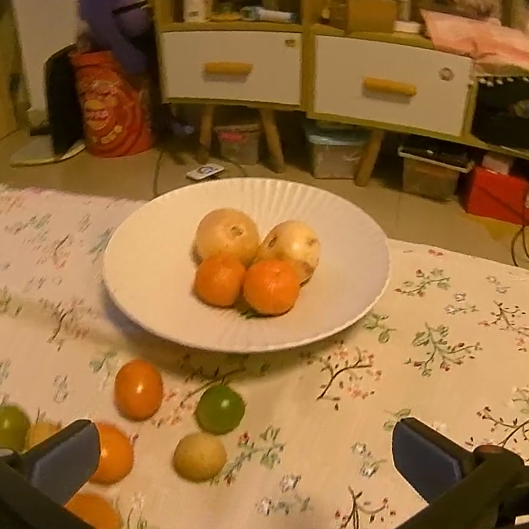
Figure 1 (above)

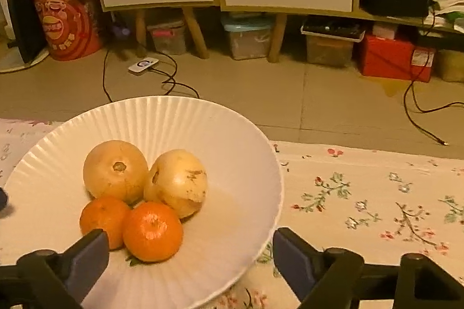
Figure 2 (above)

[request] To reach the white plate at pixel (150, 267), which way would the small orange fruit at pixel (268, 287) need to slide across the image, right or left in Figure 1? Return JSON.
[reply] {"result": "left"}
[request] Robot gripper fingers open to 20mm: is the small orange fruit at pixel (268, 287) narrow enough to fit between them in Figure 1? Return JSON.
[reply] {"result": false}
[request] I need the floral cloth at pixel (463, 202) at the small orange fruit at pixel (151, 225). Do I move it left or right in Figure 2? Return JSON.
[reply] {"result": "left"}
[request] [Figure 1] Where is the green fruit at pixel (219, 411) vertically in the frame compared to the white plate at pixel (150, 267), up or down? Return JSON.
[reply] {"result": "down"}
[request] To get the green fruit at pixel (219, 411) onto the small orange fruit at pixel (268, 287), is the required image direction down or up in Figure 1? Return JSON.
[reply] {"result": "up"}
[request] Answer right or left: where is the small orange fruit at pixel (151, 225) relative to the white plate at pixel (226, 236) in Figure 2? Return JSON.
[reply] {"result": "left"}
